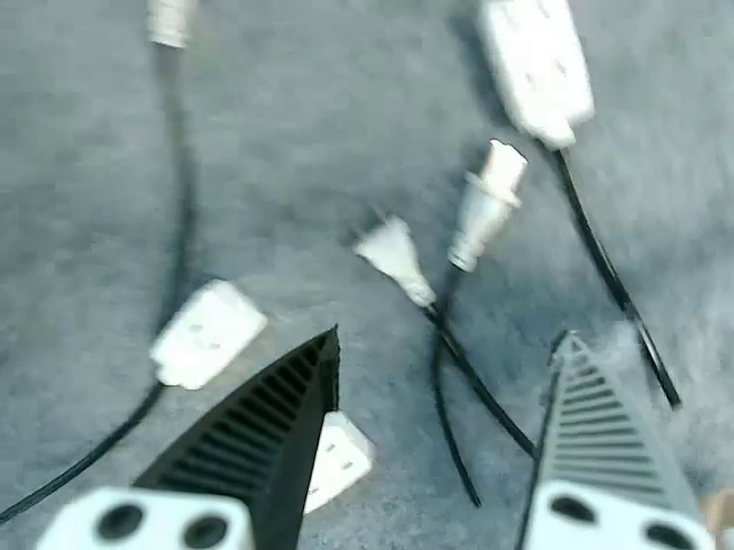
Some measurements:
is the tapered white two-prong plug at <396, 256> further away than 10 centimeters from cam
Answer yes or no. Yes
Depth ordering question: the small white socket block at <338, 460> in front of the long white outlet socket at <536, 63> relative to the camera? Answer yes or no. No
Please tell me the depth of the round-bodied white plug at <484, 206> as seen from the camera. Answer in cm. Approximately 23.5 centimeters
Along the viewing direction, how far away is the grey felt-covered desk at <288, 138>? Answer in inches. Approximately 9.6 inches
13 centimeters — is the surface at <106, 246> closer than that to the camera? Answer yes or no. No
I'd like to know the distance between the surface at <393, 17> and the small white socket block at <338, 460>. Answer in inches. Approximately 8.3 inches
